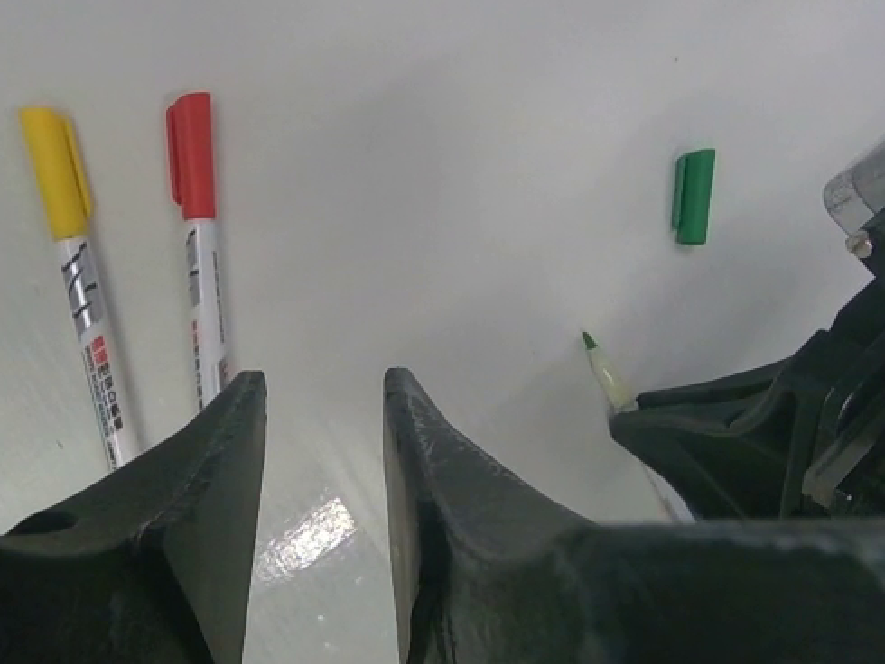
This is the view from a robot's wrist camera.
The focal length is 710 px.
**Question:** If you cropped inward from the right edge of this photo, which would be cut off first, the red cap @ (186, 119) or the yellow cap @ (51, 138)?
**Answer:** the red cap

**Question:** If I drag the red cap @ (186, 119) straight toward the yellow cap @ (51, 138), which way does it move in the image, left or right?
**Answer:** left

